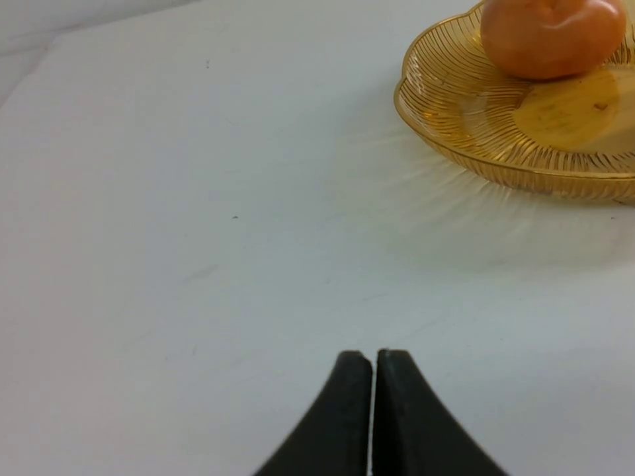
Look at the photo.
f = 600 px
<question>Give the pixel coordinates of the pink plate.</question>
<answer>This image doesn't seem to have a pink plate in it.</answer>
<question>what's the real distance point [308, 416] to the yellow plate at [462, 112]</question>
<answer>About 34 cm.</answer>
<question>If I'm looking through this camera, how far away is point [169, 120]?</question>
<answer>About 50 cm.</answer>
